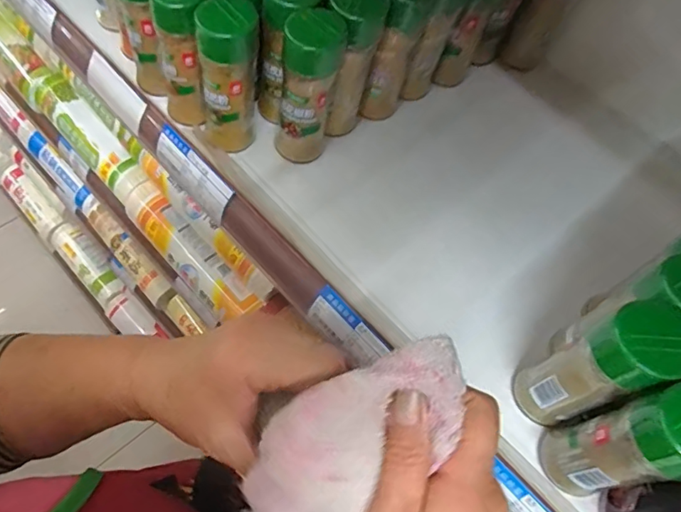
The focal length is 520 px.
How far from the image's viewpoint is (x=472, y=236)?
42.1 centimetres

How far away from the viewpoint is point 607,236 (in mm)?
440

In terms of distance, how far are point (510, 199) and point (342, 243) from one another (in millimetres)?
150

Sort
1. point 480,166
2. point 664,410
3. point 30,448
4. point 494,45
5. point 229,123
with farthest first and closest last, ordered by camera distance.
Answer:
1. point 494,45
2. point 480,166
3. point 229,123
4. point 30,448
5. point 664,410

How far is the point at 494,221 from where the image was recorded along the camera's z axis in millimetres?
433

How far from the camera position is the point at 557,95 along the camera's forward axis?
0.532 m

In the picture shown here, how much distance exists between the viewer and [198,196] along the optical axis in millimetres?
418

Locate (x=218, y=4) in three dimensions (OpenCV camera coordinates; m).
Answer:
(-0.081, -0.161, 0.340)

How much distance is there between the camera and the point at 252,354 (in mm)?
245

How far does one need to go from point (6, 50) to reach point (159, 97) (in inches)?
20.07

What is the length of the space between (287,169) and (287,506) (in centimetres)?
27.3

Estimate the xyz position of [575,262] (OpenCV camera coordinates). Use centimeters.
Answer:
(17.4, 0.7, 41.9)

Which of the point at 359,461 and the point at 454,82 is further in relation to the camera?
the point at 454,82

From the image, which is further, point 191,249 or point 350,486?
point 191,249

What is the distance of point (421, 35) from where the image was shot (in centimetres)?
43.0

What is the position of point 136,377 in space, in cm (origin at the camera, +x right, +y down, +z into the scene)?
(-11.4, 6.8, 27.4)

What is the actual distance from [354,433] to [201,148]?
279mm

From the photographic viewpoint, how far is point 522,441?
0.339 metres

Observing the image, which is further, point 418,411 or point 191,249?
point 191,249

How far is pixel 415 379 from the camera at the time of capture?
0.229 m

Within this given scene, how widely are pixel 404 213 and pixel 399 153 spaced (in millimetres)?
59

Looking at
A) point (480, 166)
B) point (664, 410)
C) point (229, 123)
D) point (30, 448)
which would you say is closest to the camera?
point (664, 410)

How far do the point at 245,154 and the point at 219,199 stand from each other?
0.141 feet
